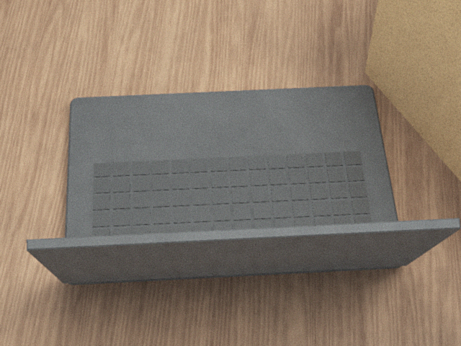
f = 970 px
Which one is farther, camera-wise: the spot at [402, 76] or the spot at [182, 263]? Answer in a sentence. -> That's the spot at [402, 76].
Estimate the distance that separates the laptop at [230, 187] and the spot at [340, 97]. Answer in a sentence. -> I'd say 16.0 cm.
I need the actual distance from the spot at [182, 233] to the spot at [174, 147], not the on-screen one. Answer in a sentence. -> It comes to 27.5 cm.
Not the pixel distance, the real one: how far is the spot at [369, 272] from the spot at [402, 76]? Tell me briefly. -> About 20.7 cm.
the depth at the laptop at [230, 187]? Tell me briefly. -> Depth: 94.1 cm.
